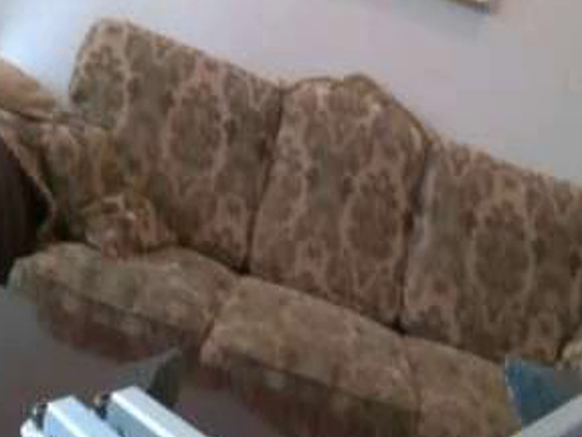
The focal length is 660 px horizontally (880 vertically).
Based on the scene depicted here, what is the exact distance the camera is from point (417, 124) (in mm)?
2383

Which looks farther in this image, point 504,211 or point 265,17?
point 265,17

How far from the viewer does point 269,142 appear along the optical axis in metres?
2.316

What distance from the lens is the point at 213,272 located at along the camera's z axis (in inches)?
82.96

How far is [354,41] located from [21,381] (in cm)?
177.8

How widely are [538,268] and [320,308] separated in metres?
0.760

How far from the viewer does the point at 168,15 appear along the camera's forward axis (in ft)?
8.462

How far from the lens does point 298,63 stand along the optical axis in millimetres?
2559

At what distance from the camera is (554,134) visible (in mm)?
2508

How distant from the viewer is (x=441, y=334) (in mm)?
2218

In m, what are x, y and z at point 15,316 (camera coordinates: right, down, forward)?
(-0.519, 0.136, 1.255)

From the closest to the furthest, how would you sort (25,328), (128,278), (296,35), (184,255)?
(25,328) → (128,278) → (184,255) → (296,35)

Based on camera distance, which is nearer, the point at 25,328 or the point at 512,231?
the point at 25,328

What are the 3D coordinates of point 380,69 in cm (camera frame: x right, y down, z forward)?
(35.3, -44.0, 253.7)

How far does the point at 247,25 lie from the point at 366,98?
1.795 ft

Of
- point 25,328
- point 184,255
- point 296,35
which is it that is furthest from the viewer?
point 296,35

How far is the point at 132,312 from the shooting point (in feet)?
5.605

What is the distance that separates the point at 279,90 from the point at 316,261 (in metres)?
0.484

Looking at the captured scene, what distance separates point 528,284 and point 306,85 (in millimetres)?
928

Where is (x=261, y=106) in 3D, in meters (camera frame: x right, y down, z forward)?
(-0.102, -0.303, 2.317)

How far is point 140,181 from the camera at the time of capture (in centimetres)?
226.3

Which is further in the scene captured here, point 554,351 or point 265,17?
point 265,17

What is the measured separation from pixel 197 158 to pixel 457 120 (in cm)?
101.5
